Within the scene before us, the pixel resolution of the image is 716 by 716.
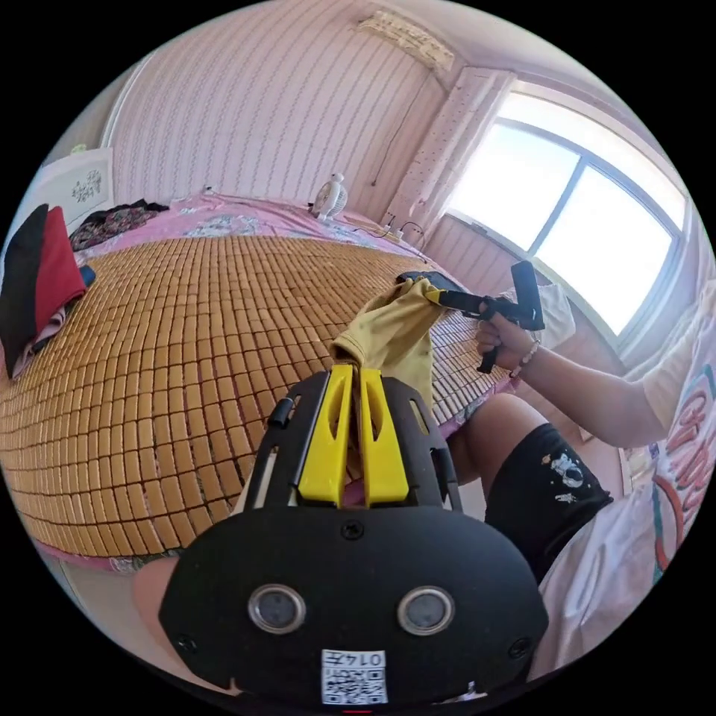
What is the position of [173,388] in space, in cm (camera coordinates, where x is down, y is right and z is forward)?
(3.2, -25.1, 21.3)

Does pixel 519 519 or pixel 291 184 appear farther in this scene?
pixel 291 184

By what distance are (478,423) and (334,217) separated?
4.801ft

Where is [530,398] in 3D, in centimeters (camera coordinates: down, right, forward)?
(26.5, 134.5, 132.9)

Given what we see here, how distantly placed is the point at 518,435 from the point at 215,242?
0.960m

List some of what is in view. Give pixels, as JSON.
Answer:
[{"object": "deep yellow short sleeve", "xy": [397, 334]}]

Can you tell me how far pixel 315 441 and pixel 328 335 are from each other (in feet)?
1.085

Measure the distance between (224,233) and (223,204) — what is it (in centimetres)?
62.9

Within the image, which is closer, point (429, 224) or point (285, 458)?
point (285, 458)

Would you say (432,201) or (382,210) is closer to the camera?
(432,201)

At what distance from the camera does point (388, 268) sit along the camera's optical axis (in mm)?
806

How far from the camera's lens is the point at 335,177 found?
3.060 feet

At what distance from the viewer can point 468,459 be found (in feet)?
1.355

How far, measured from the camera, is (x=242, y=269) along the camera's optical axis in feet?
1.491

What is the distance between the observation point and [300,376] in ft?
1.014

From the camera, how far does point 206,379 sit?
24.5 centimetres

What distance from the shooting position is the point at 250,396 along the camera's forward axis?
0.840 feet

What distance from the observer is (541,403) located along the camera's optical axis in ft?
4.123
